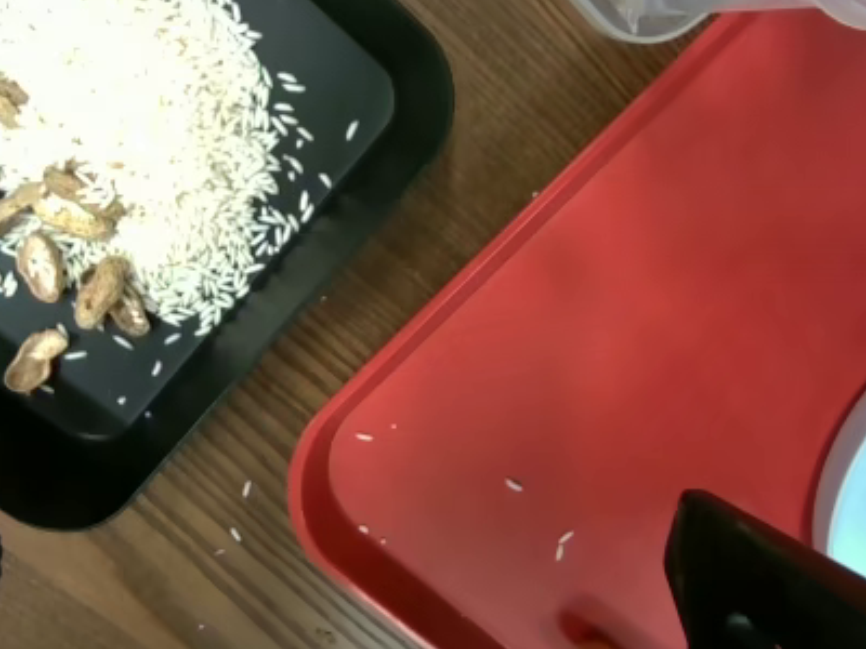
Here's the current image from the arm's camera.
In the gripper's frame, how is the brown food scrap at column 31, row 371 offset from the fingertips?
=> left: 10.1 cm, down: 6.1 cm, forward: 12.9 cm
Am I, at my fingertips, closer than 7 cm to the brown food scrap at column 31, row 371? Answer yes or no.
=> no
